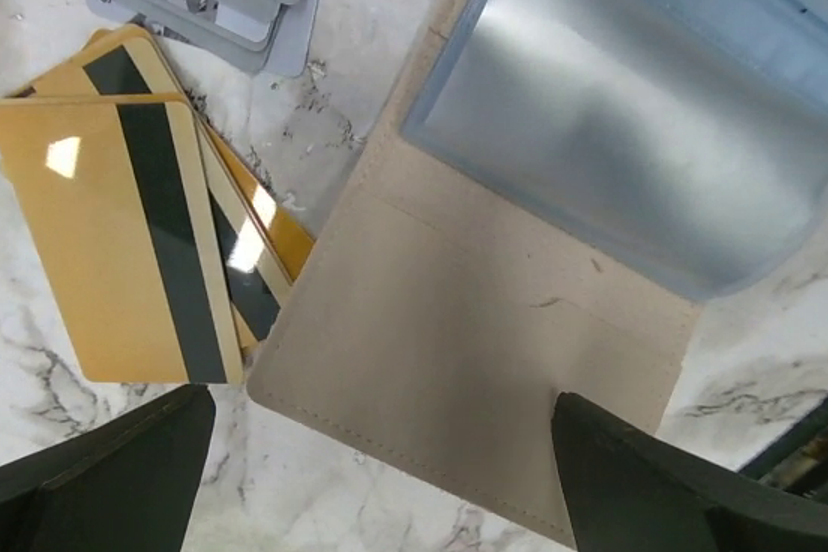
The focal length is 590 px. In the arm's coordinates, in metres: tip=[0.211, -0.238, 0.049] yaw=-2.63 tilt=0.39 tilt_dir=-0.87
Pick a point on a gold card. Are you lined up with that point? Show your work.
Gold card: at (105, 173)
Going straight down, the gripper lands at: (376, 408)
Offset right in the image ≈ -0.074 m
Offset up in the image ≈ 0.052 m
Image right, in the arm's axes = (cos(yaw), sin(yaw)) = (cos(-2.63), sin(-2.63)) = (-0.872, -0.490)
Image up, in the arm's axes = (-sin(yaw), cos(yaw)) = (0.490, -0.872)
Move = offset right × image right + offset up × image up = -0.074 × (-0.872, -0.490) + 0.052 × (0.490, -0.872) = (0.090, -0.009) m
New position = tip + move = (0.211, -0.238) + (0.090, -0.009) = (0.301, -0.247) m
Length of the move = √(0.090² + (-0.009)²) = 0.090 m
Lined up (within 0.02 m)? 0.090 ≥ 0.02, so no
